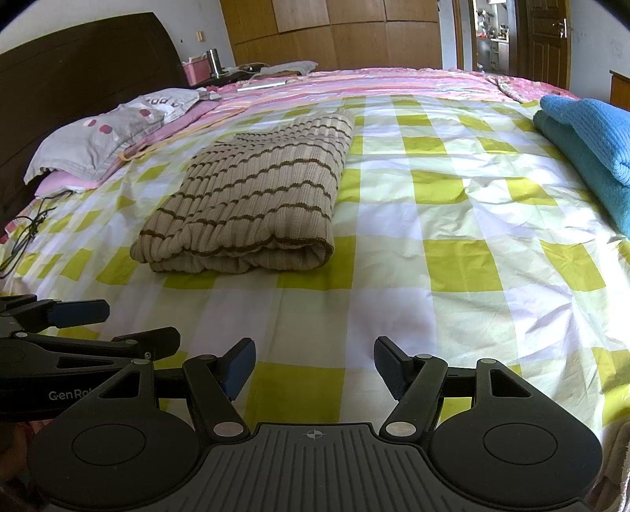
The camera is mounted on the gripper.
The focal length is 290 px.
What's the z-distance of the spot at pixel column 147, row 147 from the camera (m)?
0.645
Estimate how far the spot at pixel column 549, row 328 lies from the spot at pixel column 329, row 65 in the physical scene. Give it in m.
2.390
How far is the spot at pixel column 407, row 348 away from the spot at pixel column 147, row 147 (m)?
0.795
